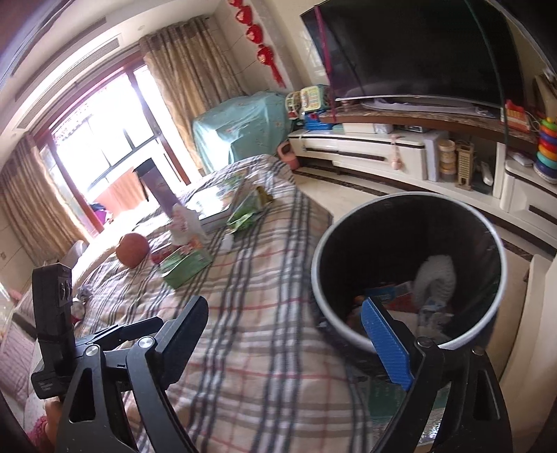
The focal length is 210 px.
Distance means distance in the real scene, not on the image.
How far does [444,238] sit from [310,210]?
8.85 inches

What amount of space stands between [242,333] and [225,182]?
0.410 m

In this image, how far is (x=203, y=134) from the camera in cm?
192.3

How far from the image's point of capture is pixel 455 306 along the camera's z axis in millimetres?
196

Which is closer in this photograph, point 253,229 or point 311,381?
point 311,381

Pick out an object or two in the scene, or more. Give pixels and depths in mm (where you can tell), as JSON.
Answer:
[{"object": "white foam net", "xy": [436, 275]}, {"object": "green wrapper", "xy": [249, 208], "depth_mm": 378}, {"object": "orange ball", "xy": [132, 249], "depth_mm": 435}, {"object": "green box", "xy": [188, 264], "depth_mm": 316}]

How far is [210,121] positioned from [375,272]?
218.4 cm

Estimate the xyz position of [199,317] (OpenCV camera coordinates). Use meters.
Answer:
(-0.043, 0.041, 0.101)

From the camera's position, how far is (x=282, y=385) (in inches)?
5.95

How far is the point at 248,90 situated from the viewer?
2.240 meters

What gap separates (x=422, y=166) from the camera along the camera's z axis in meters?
0.836

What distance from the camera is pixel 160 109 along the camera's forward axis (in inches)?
74.86

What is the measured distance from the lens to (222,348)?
0.202m

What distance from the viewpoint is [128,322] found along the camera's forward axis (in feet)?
0.976

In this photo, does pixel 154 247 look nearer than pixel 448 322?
No

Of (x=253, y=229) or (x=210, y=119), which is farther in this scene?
(x=210, y=119)

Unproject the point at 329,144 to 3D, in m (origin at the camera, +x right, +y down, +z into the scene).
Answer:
(0.313, -0.641, 1.324)

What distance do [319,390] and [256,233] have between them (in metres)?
0.246
